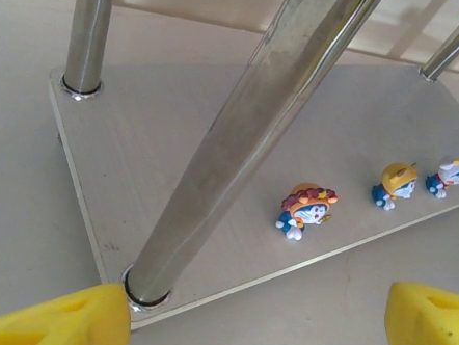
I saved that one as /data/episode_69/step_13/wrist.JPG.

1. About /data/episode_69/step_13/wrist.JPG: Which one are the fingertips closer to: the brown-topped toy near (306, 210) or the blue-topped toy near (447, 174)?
brown-topped toy
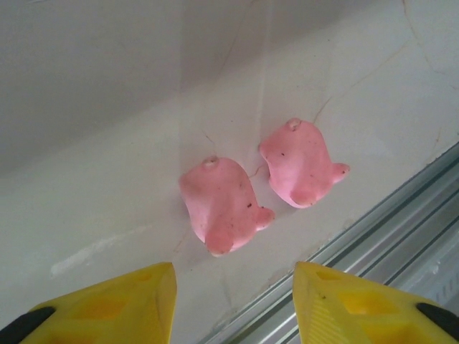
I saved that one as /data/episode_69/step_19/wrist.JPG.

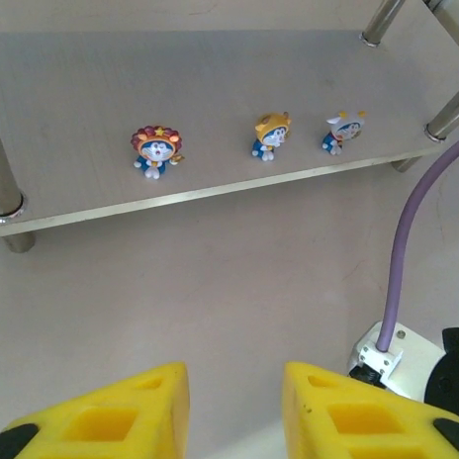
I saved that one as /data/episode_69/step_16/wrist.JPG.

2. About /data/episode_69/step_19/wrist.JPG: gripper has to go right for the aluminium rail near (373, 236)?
yes
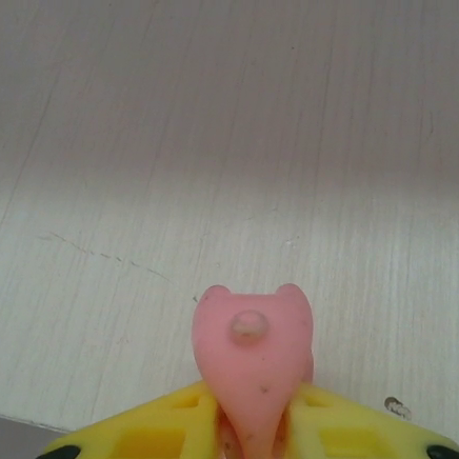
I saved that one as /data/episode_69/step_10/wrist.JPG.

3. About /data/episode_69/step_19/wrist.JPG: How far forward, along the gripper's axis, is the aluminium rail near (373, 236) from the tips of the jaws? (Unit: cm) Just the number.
9.4
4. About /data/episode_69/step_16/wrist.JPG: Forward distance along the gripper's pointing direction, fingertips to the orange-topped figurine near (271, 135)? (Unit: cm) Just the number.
27.7
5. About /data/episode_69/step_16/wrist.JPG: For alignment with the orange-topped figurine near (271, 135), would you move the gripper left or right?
right
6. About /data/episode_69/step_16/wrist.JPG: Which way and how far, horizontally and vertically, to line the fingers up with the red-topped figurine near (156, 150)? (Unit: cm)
left by 5.9, up by 0.2
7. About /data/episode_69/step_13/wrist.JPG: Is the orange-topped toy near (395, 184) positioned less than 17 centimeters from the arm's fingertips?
no
